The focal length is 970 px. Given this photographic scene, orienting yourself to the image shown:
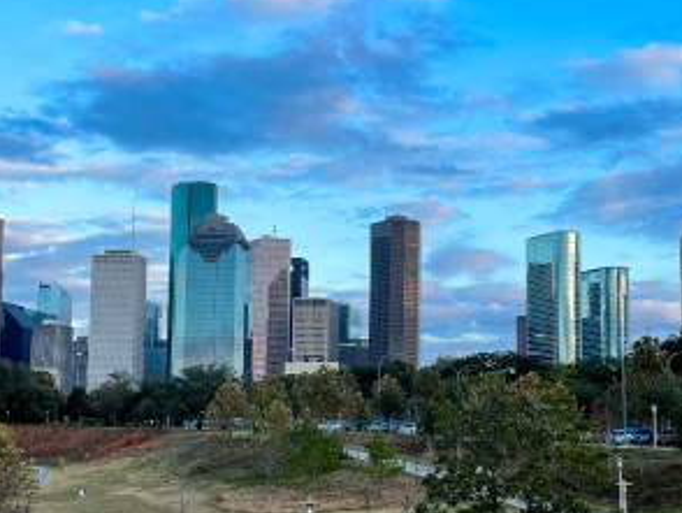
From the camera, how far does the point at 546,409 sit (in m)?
39.6

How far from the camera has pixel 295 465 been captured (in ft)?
258

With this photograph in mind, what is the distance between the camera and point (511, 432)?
112 feet

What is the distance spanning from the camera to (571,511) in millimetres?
33219

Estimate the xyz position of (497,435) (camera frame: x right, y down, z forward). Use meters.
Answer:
(5.51, 6.35, 34.17)

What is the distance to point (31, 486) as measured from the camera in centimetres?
4004

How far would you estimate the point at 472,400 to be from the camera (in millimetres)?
38668

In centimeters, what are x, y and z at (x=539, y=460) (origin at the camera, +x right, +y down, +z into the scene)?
(697, 723, 3409)

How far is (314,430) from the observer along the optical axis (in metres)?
79.2

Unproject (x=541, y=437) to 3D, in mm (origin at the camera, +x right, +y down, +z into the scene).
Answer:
(7083, 6446, 34285)

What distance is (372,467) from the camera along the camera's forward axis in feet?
253

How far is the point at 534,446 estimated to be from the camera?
34298mm
